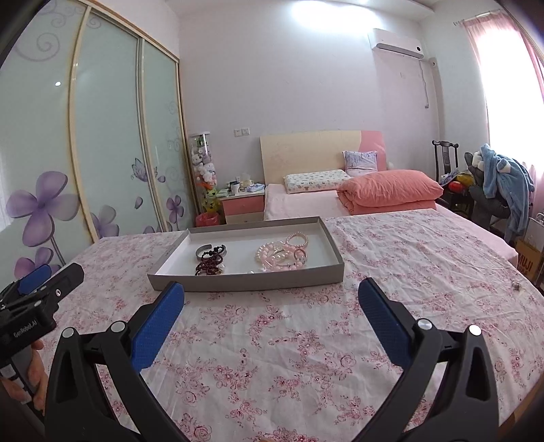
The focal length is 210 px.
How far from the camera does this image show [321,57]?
1.873 m

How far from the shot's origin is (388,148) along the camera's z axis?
7.355 feet

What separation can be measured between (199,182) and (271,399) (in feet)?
7.555

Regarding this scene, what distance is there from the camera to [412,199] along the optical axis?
3.687 feet

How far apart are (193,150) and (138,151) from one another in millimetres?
796

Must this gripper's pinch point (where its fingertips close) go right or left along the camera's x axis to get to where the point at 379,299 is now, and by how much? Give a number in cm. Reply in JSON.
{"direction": "right", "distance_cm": 4.7}

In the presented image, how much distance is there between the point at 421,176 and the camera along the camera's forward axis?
1.166 m

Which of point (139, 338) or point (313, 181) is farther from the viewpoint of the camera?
point (313, 181)

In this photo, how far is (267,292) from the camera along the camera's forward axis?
30.0cm

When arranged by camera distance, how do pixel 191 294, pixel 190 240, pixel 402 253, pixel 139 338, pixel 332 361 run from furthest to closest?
pixel 190 240
pixel 402 253
pixel 191 294
pixel 332 361
pixel 139 338

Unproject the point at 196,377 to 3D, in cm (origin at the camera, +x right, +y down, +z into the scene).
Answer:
(-8.0, 16.7, 16.6)

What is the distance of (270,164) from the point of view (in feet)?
7.407

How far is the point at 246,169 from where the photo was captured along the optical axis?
2.357m

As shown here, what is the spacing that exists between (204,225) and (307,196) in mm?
1071

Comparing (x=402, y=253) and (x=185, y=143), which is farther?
(x=185, y=143)

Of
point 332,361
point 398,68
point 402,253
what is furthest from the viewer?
point 398,68

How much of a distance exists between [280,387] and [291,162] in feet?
7.406

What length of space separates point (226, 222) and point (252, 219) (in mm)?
281

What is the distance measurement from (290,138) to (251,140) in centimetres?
44.1

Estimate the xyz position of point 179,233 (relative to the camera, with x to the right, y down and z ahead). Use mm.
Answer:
(-268, 37, 567)

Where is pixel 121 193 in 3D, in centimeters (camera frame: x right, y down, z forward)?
(-103.1, -18.9, 116.2)

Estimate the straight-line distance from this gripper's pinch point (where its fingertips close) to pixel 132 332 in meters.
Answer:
0.089

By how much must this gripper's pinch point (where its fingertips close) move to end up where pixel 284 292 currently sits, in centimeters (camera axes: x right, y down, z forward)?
(1.8, 6.8, 16.7)

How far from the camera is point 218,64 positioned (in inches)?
74.91

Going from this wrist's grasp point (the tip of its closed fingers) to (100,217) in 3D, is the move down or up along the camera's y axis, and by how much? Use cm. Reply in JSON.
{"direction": "up", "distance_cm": 5.7}

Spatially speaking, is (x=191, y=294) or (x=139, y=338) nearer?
(x=139, y=338)

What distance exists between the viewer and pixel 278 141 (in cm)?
219.2
